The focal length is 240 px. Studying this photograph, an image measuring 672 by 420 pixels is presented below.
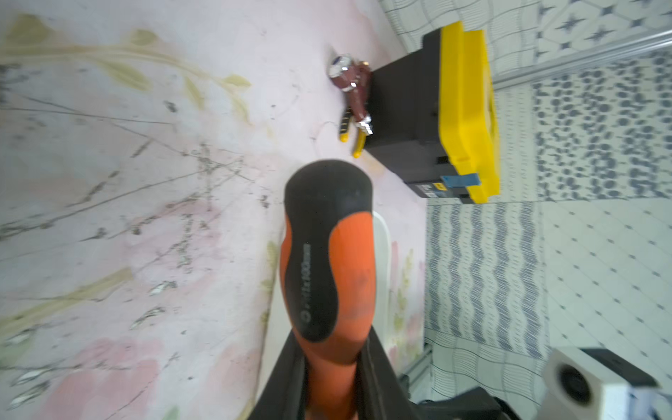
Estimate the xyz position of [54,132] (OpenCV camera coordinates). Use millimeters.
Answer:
(-165, -43, 133)

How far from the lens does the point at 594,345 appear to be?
1.768 ft

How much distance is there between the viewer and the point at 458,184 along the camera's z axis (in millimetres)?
476

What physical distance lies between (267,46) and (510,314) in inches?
30.42

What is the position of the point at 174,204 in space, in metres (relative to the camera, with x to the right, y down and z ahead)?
(-0.127, -0.004, 0.183)

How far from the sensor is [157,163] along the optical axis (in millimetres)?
174

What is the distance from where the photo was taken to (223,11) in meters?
0.22

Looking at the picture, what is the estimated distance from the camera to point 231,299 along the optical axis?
8.68 inches

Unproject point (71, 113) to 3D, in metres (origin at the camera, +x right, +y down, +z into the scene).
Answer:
(-0.161, -0.055, 0.139)

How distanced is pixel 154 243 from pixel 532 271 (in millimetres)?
785

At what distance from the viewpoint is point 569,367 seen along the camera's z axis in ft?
0.56

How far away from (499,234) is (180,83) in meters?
0.78

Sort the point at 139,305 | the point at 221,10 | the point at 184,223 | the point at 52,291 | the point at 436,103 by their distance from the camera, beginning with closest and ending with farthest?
the point at 52,291 < the point at 139,305 < the point at 184,223 < the point at 221,10 < the point at 436,103

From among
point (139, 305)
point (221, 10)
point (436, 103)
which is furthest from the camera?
point (436, 103)

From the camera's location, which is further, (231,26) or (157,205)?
(231,26)

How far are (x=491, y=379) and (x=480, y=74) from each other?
695 millimetres

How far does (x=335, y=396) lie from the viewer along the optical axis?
0.07 m

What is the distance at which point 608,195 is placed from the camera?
56.1 cm

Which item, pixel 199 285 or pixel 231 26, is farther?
pixel 231 26

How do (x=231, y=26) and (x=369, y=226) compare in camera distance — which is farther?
(x=231, y=26)

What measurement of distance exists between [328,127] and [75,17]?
9.93 inches

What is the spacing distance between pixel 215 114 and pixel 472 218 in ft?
2.41

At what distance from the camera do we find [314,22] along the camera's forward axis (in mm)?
321
